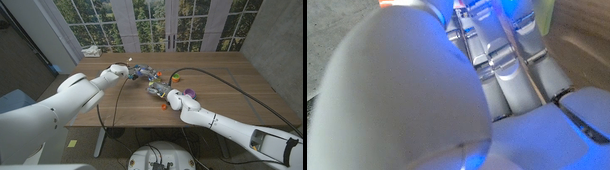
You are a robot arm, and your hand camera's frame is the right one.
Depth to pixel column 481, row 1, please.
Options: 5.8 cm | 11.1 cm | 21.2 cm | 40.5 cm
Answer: 11.1 cm
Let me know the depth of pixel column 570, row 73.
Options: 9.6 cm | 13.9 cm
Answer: 13.9 cm
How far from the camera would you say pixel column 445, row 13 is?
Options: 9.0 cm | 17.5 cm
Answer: 9.0 cm
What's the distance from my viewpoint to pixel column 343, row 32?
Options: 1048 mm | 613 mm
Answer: 1048 mm
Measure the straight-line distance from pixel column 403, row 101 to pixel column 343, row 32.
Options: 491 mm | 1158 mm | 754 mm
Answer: 1158 mm
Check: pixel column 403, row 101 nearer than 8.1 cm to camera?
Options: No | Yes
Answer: Yes
